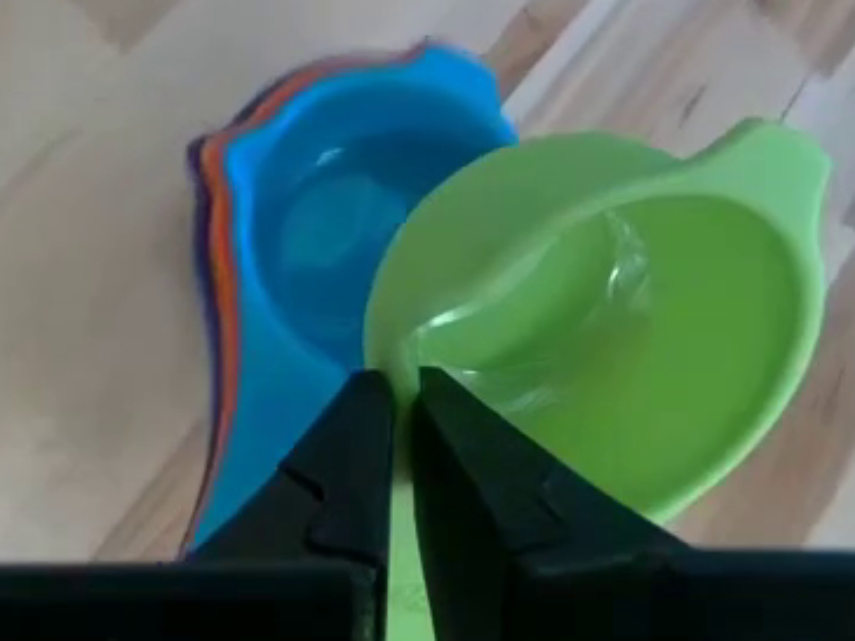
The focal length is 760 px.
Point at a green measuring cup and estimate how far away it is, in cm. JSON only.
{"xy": [602, 273], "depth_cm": 13.6}
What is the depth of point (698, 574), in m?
0.037
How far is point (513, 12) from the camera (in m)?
0.253
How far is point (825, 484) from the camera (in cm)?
26.2
